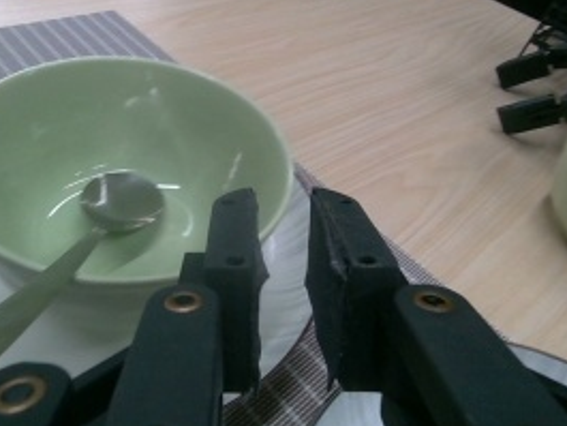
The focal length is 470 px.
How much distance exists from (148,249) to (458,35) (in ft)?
1.490

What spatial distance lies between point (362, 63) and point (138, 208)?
0.287 m

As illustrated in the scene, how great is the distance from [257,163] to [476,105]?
0.289 m

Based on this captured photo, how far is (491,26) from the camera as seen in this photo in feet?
1.851

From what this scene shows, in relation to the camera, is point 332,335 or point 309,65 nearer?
point 332,335

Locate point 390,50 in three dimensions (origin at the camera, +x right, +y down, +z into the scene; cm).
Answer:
(10.2, -15.7, 45.2)

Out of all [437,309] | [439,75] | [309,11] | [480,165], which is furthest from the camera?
[309,11]

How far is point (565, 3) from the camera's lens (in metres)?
0.465

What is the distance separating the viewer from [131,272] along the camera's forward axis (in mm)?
203

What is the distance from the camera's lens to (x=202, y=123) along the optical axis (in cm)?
21.0

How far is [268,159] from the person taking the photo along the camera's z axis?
0.189 meters

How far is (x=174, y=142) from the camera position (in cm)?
21.6

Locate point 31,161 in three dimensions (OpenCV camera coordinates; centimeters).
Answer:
(-10.7, -2.2, 18.5)

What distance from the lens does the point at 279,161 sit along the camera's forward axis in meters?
0.182

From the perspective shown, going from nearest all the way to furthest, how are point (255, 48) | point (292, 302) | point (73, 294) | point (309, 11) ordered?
point (73, 294) → point (292, 302) → point (255, 48) → point (309, 11)

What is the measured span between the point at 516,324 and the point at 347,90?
212 millimetres

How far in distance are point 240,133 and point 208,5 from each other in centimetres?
28.9

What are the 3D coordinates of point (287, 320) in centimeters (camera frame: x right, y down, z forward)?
(0.1, 4.3, 19.0)

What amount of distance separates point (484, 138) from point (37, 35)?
0.354 m

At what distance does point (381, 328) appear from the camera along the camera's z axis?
0.078m

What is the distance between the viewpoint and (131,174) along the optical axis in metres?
0.215

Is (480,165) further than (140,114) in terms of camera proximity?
Yes

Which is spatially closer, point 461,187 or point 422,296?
point 422,296
